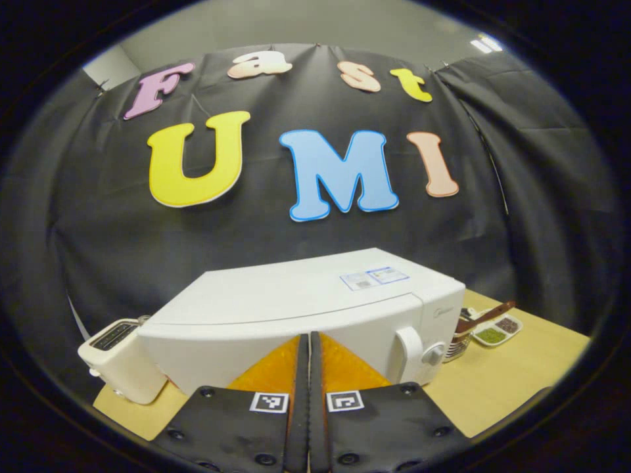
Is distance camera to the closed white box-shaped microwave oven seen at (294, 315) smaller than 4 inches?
No.
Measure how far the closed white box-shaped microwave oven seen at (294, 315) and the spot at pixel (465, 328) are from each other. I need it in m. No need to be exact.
It's about 0.37 metres.
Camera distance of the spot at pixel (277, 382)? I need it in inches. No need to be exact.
It's 3 inches away.
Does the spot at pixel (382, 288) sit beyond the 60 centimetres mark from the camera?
No.
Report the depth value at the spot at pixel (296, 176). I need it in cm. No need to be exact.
The depth is 58 centimetres.
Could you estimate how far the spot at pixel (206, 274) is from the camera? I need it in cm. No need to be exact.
Around 43 centimetres.
